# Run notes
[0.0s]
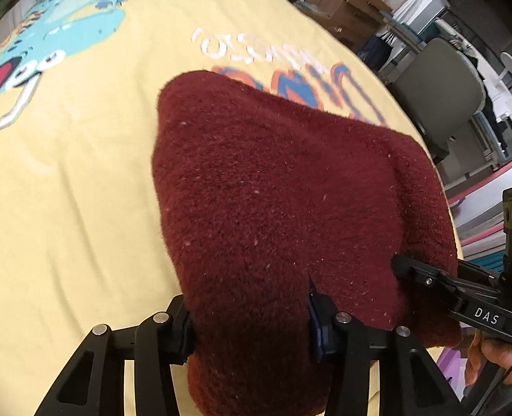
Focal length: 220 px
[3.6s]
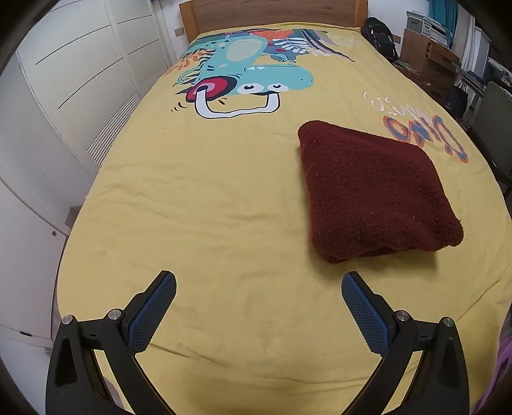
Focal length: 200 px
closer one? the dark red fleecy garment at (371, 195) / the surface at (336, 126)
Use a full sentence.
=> The dark red fleecy garment at (371, 195) is closer to the camera.
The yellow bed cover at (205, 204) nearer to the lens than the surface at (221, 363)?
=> no
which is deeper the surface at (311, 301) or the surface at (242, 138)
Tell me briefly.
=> The surface at (242, 138), it's more distant.
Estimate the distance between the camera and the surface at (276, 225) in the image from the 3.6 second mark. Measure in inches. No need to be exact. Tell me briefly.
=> About 12 inches from the camera.
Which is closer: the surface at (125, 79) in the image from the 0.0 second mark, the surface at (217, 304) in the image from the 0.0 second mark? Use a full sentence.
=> The surface at (217, 304) in the image from the 0.0 second mark is closer.
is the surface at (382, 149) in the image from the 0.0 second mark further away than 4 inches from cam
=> yes
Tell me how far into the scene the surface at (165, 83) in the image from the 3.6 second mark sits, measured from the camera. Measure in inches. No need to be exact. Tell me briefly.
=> About 28 inches.
